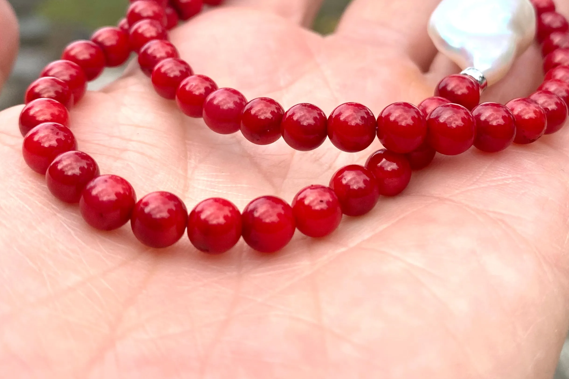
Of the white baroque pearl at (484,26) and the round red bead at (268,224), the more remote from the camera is the white baroque pearl.
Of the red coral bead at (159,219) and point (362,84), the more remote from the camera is point (362,84).
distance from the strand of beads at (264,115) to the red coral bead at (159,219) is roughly 1.0 in
